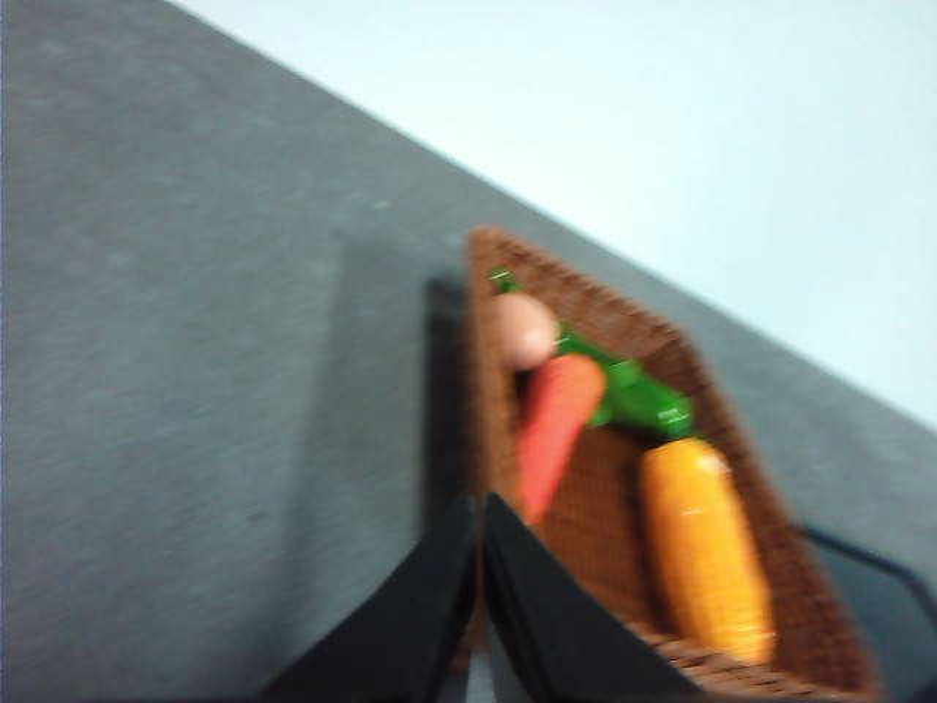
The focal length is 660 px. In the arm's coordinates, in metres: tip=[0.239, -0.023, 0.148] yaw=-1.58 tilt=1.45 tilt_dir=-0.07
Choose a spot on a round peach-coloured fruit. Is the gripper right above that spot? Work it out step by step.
Round peach-coloured fruit: pixel (521, 331)
Spot straight below the gripper: below the image
Offset right in the image: about 0.066 m
Offset up in the image: about 0.263 m
Image right, in the arm's axes = (cos(yaw), sin(yaw)) = (cos(-1.58), sin(-1.58)) = (-0.009, -1.000)
Image up, in the arm's axes = (-sin(yaw), cos(yaw)) = (1.000, -0.009)
Move = offset right * image right + offset up * image up = 0.066 * (-0.009, -1.000) + 0.263 * (1.000, -0.009) = (0.262, -0.068) m
Goal = tip + move = (0.239, -0.023) + (0.262, -0.068) = (0.501, -0.091) m
Distance to move = sqrt(0.262^2 + (-0.068)^2) = 0.271 m
Lined up (within 0.02 m)? 0.271 >= 0.02, so no
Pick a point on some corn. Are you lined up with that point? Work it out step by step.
Corn: pixel (706, 547)
Spot straight below the gripper: below the image
Offset right in the image: about 0.163 m
Offset up in the image: about 0.141 m
Image right, in the arm's axes = (cos(yaw), sin(yaw)) = (cos(-1.58), sin(-1.58)) = (-0.009, -1.000)
Image up, in the arm's axes = (-sin(yaw), cos(yaw)) = (1.000, -0.009)
Move = offset right * image right + offset up * image up = 0.163 * (-0.009, -1.000) + 0.141 * (1.000, -0.009) = (0.140, -0.164) m
Goal = tip + move = (0.239, -0.023) + (0.140, -0.164) = (0.379, -0.187) m
Distance to move = sqrt(0.140^2 + (-0.164)^2) = 0.216 m
Lined up (within 0.02 m)? 0.216 >= 0.02, so no
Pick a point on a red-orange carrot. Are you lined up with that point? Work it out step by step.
Red-orange carrot: pixel (554, 432)
Spot straight below the gripper: below the image
Offset right in the image: about 0.084 m
Offset up in the image: about 0.180 m
Image right, in the arm's axes = (cos(yaw), sin(yaw)) = (cos(-1.58), sin(-1.58)) = (-0.009, -1.000)
Image up, in the arm's axes = (-sin(yaw), cos(yaw)) = (1.000, -0.009)
Move = offset right * image right + offset up * image up = 0.084 * (-0.009, -1.000) + 0.180 * (1.000, -0.009) = (0.179, -0.086) m
Goal = tip + move = (0.239, -0.023) + (0.179, -0.086) = (0.418, -0.109) m
Distance to move = sqrt(0.179^2 + (-0.086)^2) = 0.199 m
Lined up (within 0.02 m)? 0.199 >= 0.02, so no
